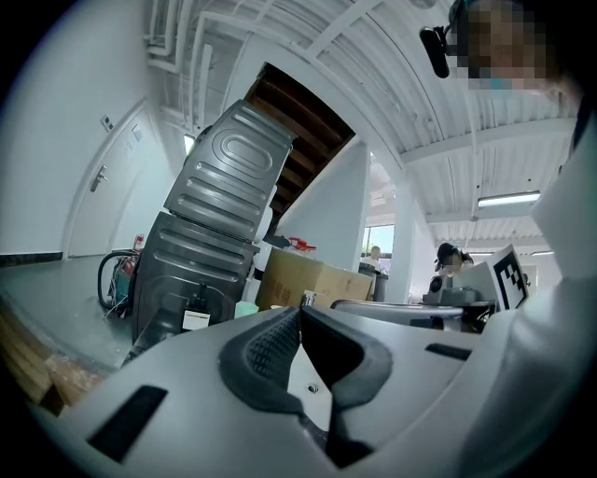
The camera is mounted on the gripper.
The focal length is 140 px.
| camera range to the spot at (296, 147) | 1613 mm |
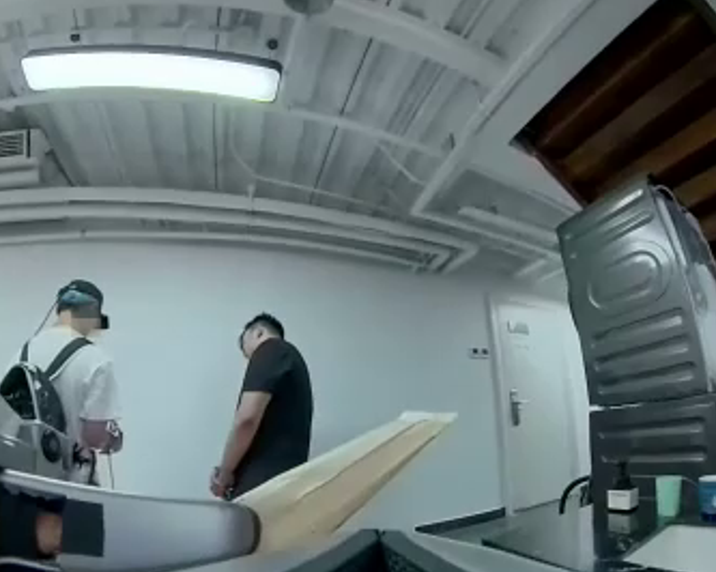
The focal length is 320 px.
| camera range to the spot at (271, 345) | 1244 mm |
